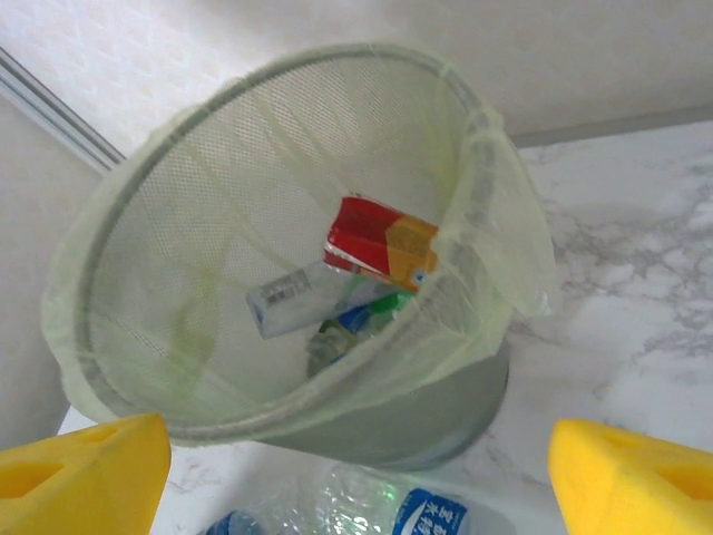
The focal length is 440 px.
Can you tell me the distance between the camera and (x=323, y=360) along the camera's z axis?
1.526 feet

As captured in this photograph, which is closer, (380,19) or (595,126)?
(380,19)

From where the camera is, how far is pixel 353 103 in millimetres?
322

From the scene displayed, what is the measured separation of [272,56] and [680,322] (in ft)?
1.72

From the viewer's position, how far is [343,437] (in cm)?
24.6

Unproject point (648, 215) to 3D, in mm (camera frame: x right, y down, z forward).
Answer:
(300, -57, 445)

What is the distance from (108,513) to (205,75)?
61.7 centimetres

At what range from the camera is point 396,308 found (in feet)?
1.42

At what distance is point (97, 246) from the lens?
293mm

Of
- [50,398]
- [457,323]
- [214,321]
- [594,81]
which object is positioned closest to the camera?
[457,323]

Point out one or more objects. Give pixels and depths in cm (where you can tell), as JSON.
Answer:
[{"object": "clear grey-labelled bottle", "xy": [292, 301]}, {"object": "red-and-orange-labelled bottle", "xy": [379, 251], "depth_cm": 33.8}, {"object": "bin", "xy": [145, 223], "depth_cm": 32.0}]

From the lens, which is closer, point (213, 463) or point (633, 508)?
point (633, 508)

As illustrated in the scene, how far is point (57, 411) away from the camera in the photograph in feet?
2.21

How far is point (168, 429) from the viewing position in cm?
18.8

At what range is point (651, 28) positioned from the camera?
436 millimetres

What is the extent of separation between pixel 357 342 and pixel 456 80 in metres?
0.27

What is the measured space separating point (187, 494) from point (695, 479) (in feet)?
1.75

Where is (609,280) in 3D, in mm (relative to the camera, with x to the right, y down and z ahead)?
(249, 9, 427)
